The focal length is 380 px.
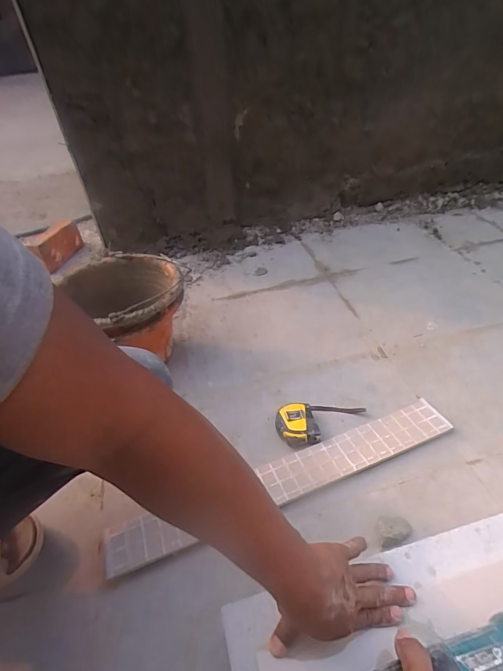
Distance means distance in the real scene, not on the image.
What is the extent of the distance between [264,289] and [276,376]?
0.297 m

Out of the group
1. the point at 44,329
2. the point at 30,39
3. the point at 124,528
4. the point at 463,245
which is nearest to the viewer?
the point at 44,329

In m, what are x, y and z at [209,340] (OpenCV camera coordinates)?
(-0.099, 0.011, 0.884)

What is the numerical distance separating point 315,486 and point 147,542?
10.63 inches

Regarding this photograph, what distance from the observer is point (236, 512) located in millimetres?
270

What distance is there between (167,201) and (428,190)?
0.918 m

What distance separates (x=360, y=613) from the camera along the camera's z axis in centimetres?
39.4

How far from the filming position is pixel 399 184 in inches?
50.82

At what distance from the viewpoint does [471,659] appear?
0.332 meters

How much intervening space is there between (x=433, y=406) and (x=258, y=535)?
532 millimetres

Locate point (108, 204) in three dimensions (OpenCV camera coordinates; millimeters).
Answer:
(-401, -366, 1061)

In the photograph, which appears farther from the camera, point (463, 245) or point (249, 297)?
point (463, 245)

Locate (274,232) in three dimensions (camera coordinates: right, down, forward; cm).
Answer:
(7.4, -33.2, 121.9)

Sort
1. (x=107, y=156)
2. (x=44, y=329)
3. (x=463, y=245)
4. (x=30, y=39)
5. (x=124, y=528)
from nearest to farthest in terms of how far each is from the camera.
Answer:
1. (x=44, y=329)
2. (x=124, y=528)
3. (x=30, y=39)
4. (x=107, y=156)
5. (x=463, y=245)

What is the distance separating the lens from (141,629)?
49.7 centimetres

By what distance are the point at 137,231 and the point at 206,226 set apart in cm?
20.8

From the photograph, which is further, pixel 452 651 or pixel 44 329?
pixel 452 651

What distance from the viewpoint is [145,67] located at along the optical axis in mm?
837

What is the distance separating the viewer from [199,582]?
20.54 inches

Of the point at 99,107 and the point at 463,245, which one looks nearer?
the point at 99,107

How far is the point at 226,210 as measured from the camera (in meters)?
1.150

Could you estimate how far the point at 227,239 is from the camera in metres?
1.197
